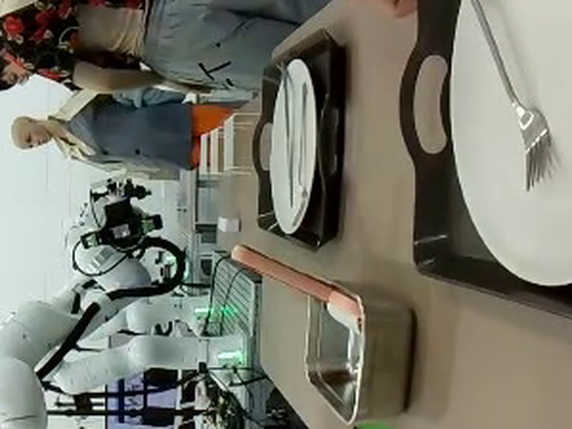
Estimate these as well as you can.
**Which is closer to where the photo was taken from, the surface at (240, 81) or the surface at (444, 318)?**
surface at (444, 318)

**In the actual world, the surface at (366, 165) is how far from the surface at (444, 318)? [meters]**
0.251

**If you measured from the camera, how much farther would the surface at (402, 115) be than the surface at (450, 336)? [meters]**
0.099

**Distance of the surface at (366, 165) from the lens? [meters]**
0.789

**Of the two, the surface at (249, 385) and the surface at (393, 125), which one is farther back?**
surface at (249, 385)

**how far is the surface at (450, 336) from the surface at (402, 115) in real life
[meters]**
0.223

